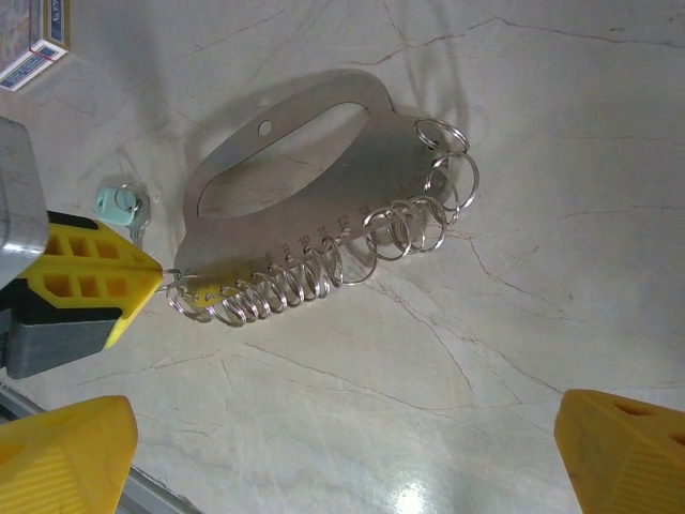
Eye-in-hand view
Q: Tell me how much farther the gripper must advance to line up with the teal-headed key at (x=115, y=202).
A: around 191 millimetres
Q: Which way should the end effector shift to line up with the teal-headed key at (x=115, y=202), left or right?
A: left
